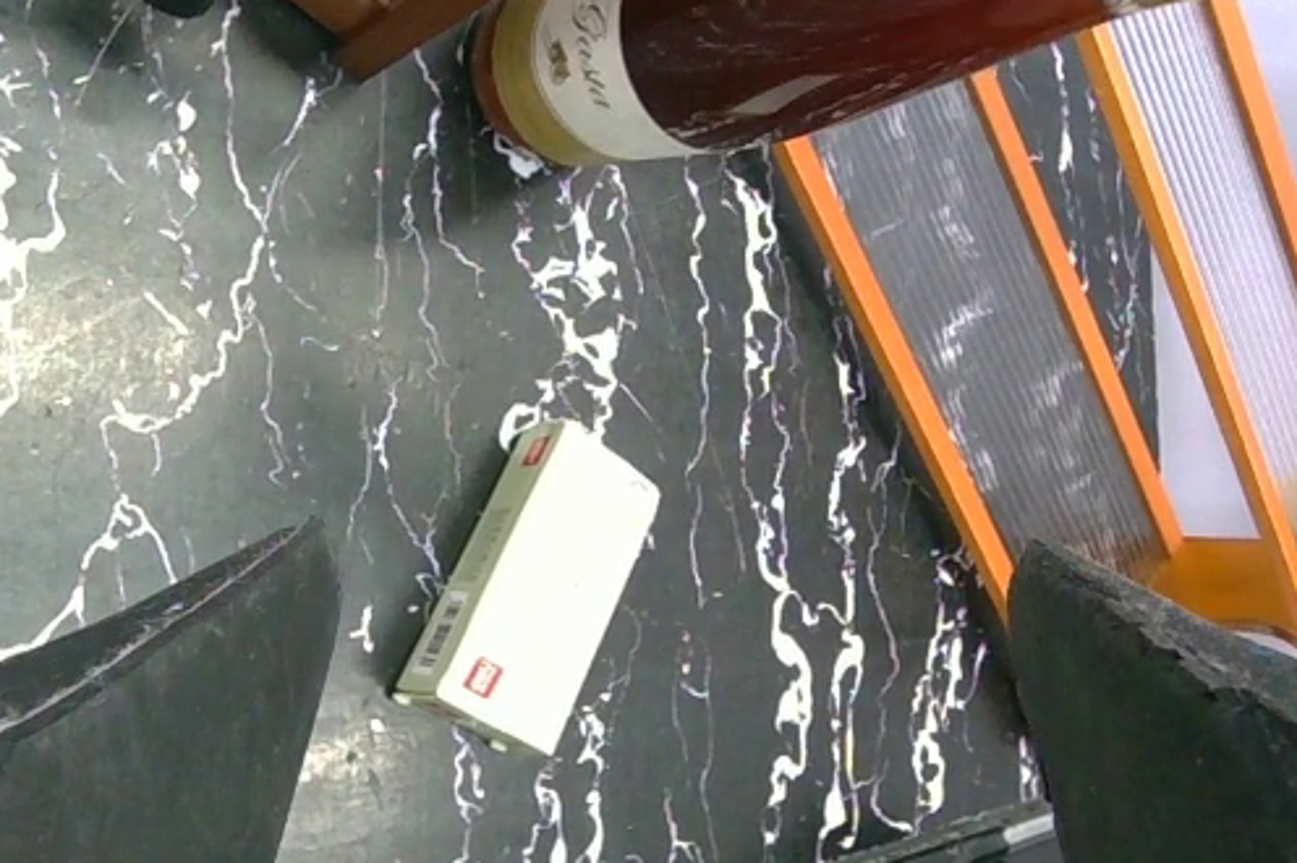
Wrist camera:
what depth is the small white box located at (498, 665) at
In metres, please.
0.396 metres
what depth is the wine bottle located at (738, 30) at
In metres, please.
0.349 metres
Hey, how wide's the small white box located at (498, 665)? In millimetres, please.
60 millimetres
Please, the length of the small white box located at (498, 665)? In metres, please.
0.114 metres
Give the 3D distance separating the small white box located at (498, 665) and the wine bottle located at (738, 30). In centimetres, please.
22.7 centimetres
